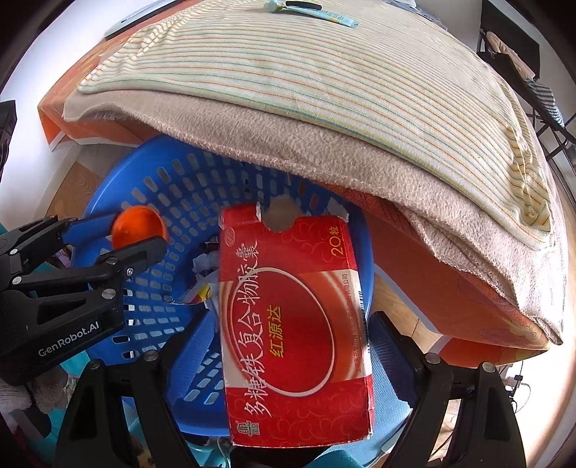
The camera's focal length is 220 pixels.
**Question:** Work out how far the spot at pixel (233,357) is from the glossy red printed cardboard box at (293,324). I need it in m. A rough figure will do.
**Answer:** Best guess: 0.03 m.

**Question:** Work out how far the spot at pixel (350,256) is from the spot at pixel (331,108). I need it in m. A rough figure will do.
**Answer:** Best guess: 0.08 m.

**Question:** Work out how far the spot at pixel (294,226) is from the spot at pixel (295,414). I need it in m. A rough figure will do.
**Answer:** Best guess: 0.09 m.

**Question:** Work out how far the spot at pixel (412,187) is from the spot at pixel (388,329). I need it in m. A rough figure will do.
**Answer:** Best guess: 0.06 m.

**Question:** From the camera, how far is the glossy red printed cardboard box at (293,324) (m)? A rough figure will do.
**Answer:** Looks like 0.10 m.

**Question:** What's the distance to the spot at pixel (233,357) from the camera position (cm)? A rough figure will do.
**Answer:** Roughly 9 cm.

